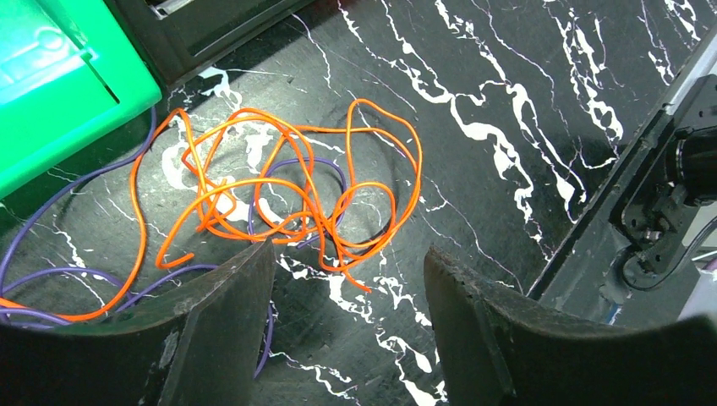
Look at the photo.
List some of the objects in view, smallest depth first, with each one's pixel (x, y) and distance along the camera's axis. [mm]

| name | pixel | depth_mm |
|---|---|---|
| green plastic bin | [70, 75] | 121 |
| black plastic tray | [177, 40] | 136 |
| orange wire | [213, 203] | 176 |

